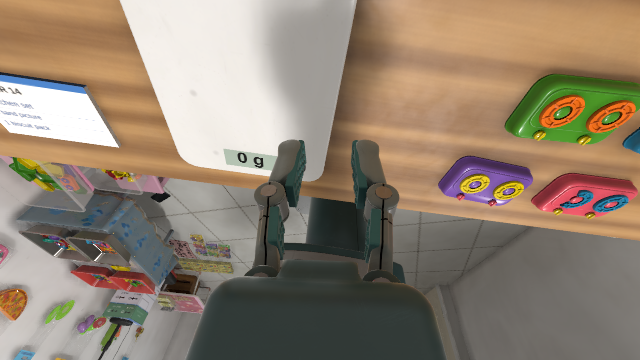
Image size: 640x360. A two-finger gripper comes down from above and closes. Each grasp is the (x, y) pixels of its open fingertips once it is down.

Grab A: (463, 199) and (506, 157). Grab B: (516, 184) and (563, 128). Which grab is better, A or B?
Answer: A

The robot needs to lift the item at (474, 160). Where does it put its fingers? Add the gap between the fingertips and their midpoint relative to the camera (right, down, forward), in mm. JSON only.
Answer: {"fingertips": [[453, 200], [506, 152]], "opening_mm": 87, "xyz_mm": [192, -1, 288]}

